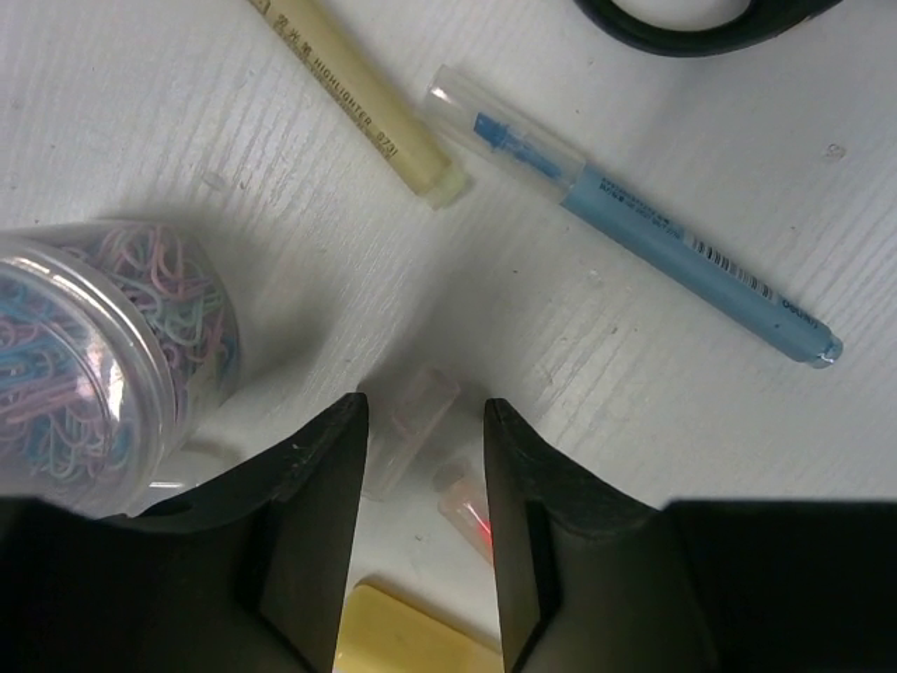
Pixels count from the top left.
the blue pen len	118 mm
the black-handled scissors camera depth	116 mm
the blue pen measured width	10 mm
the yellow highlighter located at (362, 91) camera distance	117 mm
